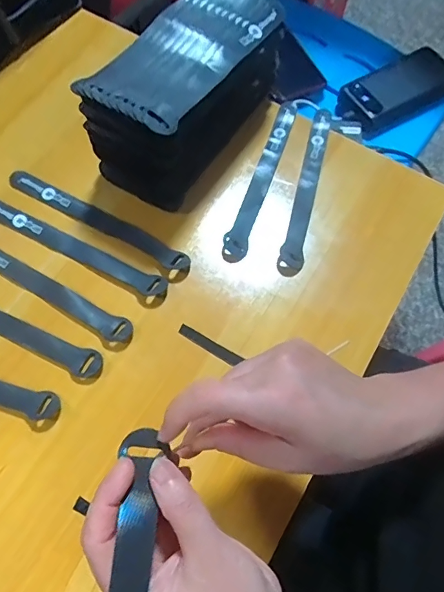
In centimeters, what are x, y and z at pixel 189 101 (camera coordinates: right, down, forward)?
(-2.6, -15.7, 37.3)

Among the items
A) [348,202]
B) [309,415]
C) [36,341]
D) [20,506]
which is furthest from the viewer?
[348,202]

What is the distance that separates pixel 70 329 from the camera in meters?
0.39

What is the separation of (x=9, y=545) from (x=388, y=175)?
486 mm

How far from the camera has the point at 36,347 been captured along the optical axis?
1.269 ft

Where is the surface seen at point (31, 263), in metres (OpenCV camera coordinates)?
(-0.178, -0.030, 0.421)

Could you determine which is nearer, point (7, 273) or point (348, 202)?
point (7, 273)

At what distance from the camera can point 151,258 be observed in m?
0.42

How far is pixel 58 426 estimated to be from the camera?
360mm

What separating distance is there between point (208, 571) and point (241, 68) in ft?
1.36

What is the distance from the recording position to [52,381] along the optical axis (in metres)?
0.38

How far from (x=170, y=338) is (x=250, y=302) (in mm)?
85

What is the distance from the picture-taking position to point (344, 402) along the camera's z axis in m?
0.23

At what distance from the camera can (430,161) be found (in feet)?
4.06

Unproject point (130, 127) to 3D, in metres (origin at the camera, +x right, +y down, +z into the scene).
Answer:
(-0.073, -0.133, 0.363)

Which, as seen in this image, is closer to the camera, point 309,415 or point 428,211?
point 309,415

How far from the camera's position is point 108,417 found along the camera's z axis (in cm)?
36.6

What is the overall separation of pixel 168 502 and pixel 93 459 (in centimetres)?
15.8

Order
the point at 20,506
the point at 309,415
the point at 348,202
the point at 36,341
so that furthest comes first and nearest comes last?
1. the point at 348,202
2. the point at 36,341
3. the point at 20,506
4. the point at 309,415

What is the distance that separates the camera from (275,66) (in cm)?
48.9

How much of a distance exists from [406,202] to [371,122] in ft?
0.73

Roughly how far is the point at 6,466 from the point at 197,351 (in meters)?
0.18
